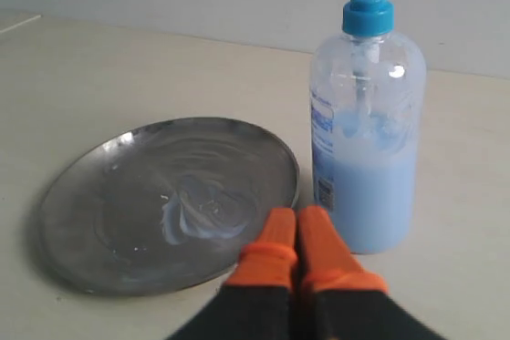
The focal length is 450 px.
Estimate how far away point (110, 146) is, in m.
0.54
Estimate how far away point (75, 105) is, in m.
0.66
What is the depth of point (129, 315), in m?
0.36
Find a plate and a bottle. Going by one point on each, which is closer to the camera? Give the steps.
Plate: pixel (165, 199), depth ~ 47.0 cm
Bottle: pixel (367, 143), depth ~ 33.0 cm
Depths: 33.0 < 47.0
Answer: bottle
